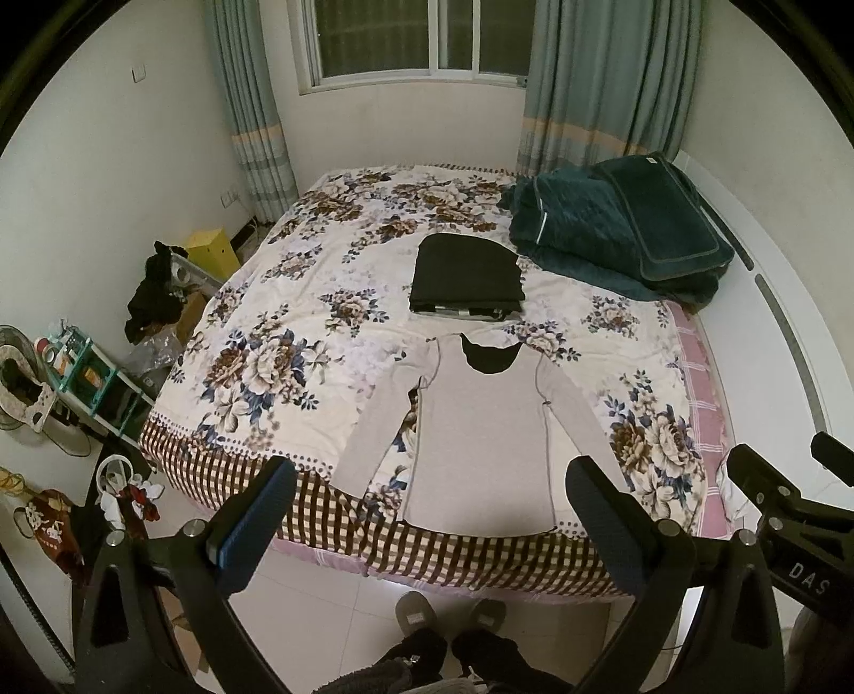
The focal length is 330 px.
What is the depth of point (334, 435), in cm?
71.6
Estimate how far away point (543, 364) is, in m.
0.81
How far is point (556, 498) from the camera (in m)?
0.63
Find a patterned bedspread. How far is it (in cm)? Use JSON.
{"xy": [280, 367], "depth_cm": 81.4}
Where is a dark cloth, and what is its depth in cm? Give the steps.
Position in the image: (464, 273)
Endpoints: (415, 270), (520, 280)
Size in the image = √((520 - 415)² + (280 - 270)²) = 105 px
Real size ≈ 27.8 cm
Depth = focal length · real size / size in the image = 330 · 27.8 / 105 = 87.4 cm
